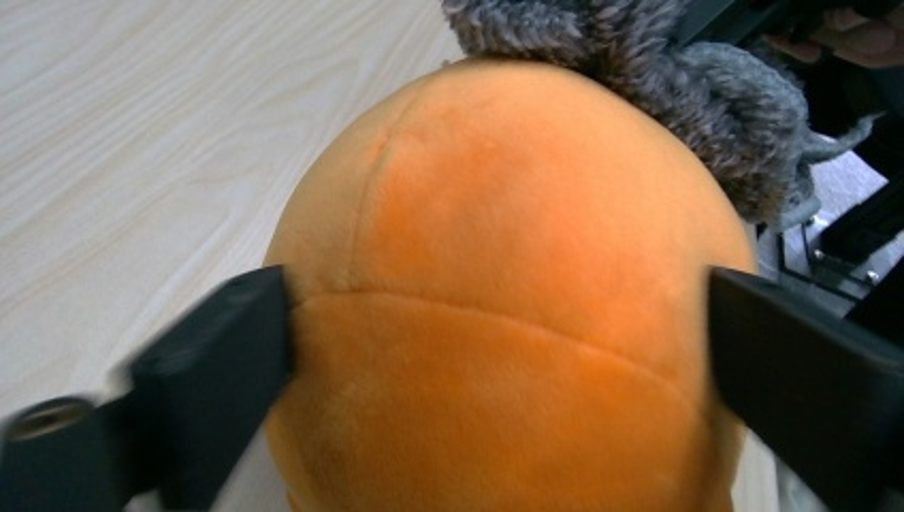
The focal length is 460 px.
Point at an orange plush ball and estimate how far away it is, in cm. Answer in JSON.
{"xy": [512, 233], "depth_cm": 7.6}
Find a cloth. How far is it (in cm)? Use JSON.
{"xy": [683, 97], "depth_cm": 11.4}
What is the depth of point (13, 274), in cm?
16.0
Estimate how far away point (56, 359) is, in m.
0.15
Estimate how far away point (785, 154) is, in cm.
11.8
